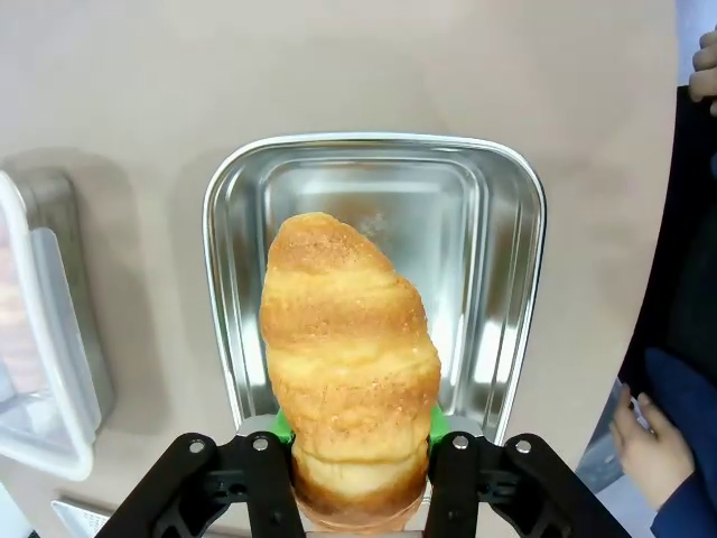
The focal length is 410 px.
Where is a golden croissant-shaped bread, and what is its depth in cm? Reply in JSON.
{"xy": [350, 359], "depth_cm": 9.7}
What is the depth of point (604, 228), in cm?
19.8
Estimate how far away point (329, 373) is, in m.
0.096
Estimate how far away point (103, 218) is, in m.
0.191
